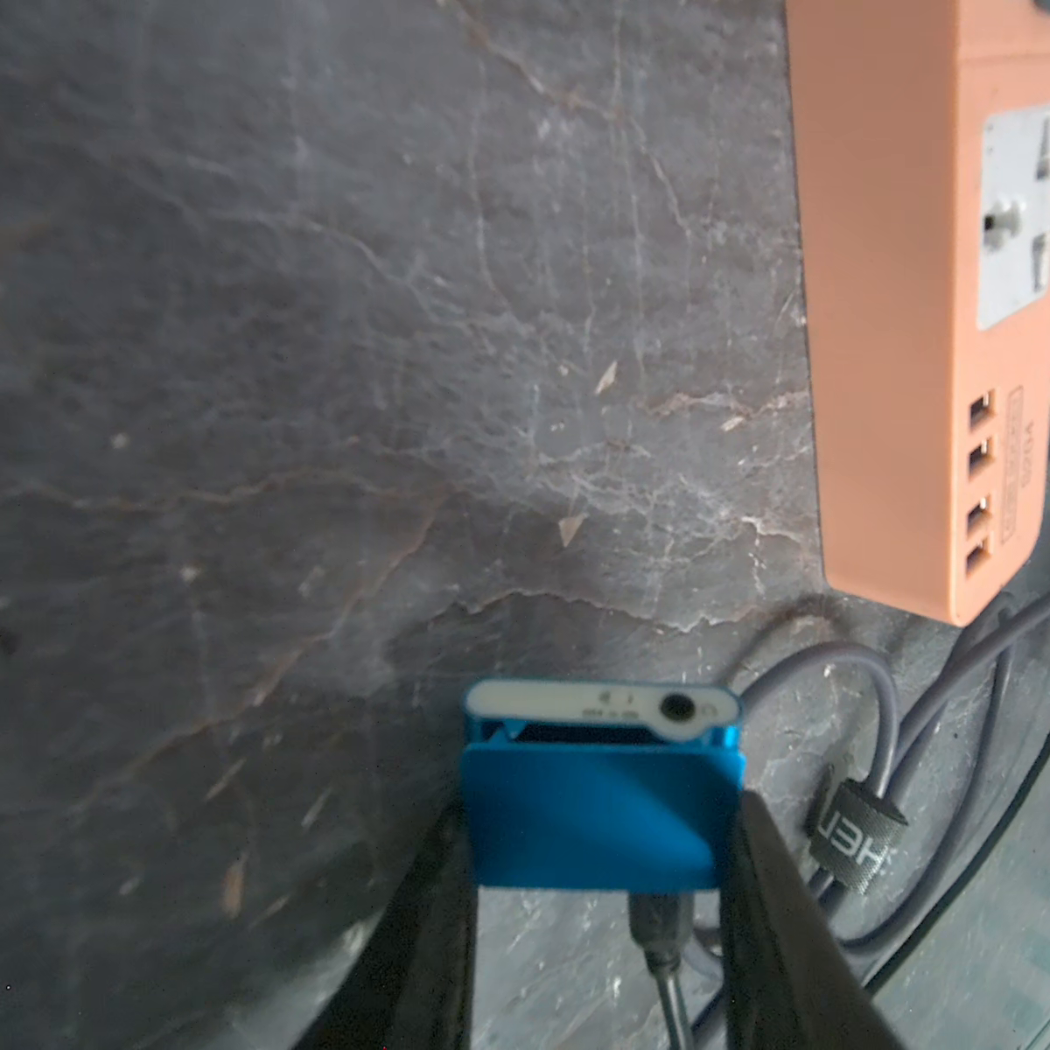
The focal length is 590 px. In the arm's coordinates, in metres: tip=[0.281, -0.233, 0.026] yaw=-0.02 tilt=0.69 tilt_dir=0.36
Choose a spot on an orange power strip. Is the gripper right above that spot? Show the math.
Orange power strip: at (935, 89)
Going straight down, the gripper lands at: (590, 841)
Gap right in the picture ≈ 0.060 m
Gap up in the picture ≈ 0.111 m
Picture right, in the arm's axes = (cos(yaw), sin(yaw)) = (cos(-0.02), sin(-0.02)) = (1.000, -0.020)
Picture up, in the arm's axes = (-sin(yaw), cos(yaw)) = (0.020, 1.000)
Move = gap right × picture right + gap up × picture up = 0.060 × (1.000, -0.020) + 0.111 × (0.020, 1.000) = (0.062, 0.110) m
New position = tip + move = (0.281, -0.233) + (0.062, 0.110) = (0.343, -0.123) m
Length of the move = √(0.062² + 0.110²) = 0.126 m
Lined up (within 0.02 m)? 0.126 ≥ 0.02, so no
